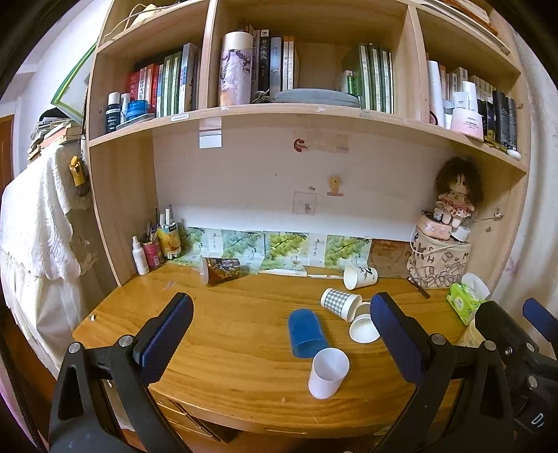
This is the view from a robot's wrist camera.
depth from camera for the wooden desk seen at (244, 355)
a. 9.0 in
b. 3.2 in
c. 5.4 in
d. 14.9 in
d
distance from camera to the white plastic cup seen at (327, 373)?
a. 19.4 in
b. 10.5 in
b
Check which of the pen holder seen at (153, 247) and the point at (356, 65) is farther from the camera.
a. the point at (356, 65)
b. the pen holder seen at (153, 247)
b
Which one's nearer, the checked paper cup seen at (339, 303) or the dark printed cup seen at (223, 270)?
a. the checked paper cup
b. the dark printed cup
a
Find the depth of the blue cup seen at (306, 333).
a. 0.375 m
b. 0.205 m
a
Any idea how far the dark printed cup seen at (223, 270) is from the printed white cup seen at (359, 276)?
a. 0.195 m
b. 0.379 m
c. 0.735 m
b
